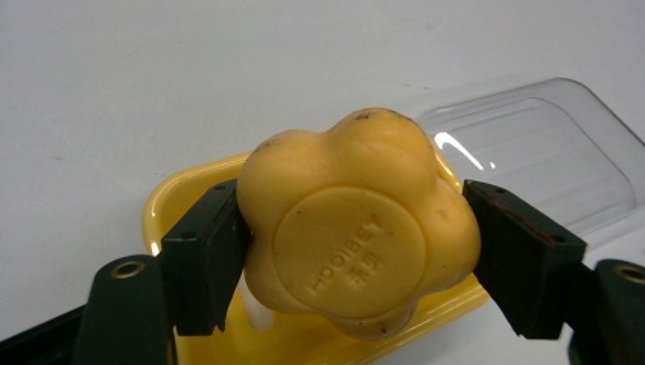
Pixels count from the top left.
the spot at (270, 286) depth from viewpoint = 8.7 cm
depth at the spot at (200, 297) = 7.0 cm
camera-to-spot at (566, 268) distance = 7.0 cm
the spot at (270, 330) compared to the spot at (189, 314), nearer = the spot at (189, 314)
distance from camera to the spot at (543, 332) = 7.4 cm
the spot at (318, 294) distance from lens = 8.3 cm
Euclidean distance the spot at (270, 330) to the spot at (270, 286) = 13.2 cm
